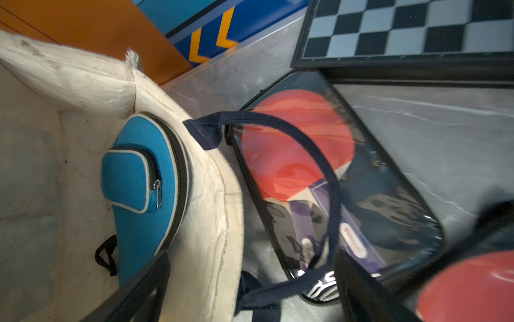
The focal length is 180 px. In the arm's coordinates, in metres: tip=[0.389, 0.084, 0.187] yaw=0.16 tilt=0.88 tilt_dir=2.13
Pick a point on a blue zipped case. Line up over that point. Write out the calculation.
Blue zipped case: pixel (144, 178)
Where the gripper would land: (303, 240)
Offset right in the image ≈ -0.175 m
Offset up in the image ≈ 0.066 m
Image right, in the arm's axes = (cos(yaw), sin(yaw)) = (cos(0.16), sin(0.16)) = (0.987, 0.159)
Image up, in the arm's axes = (-sin(yaw), cos(yaw)) = (-0.159, 0.987)
Move = offset right · image right + offset up · image up = -0.175 · (0.987, 0.159) + 0.066 · (-0.159, 0.987) = (-0.183, 0.037) m
New position = tip + move = (0.389, 0.084) + (-0.183, 0.037) = (0.206, 0.121) m
Distance to move = √((-0.183)² + 0.037²) = 0.187 m
Lined up already (within 0.02 m)? 0.187 ≥ 0.02, so no
